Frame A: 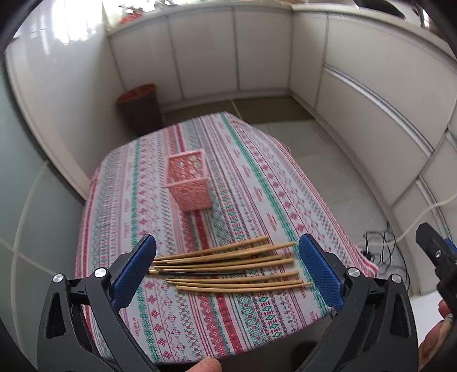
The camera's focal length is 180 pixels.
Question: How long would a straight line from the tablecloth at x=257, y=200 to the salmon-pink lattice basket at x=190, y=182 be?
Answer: ~14.8 cm

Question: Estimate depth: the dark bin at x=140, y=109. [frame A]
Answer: ~85.4 cm

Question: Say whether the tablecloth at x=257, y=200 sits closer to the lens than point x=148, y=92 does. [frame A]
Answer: Yes

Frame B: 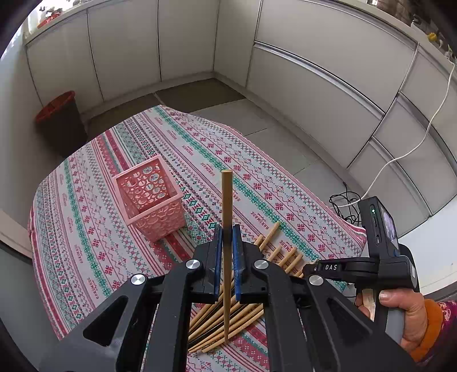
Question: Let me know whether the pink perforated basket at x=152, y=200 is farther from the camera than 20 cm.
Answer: Yes

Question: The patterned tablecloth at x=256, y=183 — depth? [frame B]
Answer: ~34.1 cm

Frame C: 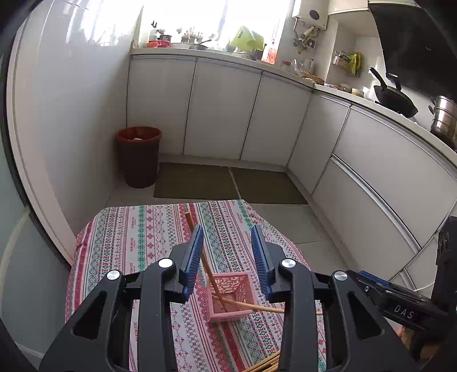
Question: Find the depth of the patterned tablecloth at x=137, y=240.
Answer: ~38.0 cm

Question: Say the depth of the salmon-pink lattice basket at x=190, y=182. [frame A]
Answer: ~29.0 cm

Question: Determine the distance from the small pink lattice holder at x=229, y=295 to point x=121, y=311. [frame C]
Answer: ~32.4 cm

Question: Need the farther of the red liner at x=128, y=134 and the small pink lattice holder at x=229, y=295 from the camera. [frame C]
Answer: The red liner

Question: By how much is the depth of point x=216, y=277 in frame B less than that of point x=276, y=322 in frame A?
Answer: 13.6 cm

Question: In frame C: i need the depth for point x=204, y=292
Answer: ~32.0 cm

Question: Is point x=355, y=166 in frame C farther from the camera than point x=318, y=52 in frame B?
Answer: Yes

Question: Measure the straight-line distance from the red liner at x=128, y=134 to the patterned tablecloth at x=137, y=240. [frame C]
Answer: ~73.9 cm

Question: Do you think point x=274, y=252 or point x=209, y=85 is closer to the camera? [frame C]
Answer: Point x=274, y=252

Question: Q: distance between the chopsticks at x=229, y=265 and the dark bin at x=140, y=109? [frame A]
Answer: ~96.3 cm

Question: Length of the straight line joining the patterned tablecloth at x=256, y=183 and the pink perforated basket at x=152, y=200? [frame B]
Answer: ~19.8 cm

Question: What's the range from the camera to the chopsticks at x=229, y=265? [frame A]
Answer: ~27.9 cm

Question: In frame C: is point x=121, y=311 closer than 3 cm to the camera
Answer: No

